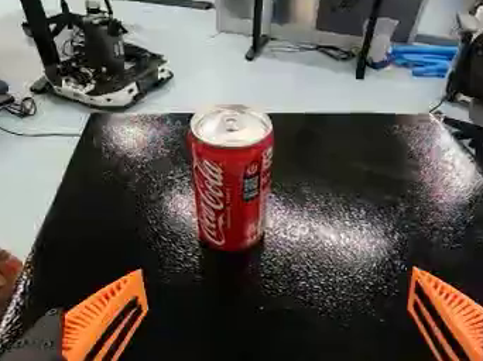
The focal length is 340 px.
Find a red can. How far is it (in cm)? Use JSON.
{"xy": [232, 192], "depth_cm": 23.3}
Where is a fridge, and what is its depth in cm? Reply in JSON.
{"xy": [332, 334], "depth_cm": 23.5}
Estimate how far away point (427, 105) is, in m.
2.38
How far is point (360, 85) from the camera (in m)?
2.51
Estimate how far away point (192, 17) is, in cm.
332.2
